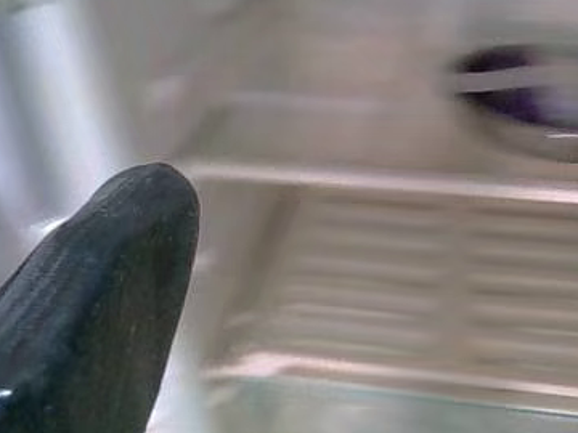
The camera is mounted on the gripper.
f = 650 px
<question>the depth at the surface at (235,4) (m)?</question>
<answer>0.460 m</answer>
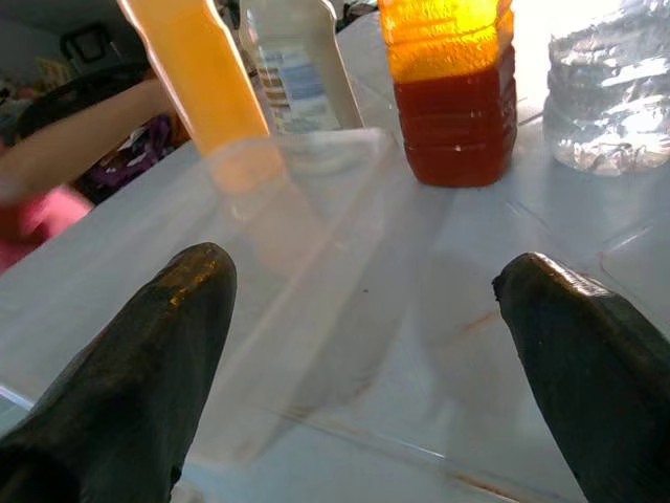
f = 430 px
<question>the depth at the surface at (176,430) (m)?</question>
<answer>0.069 m</answer>
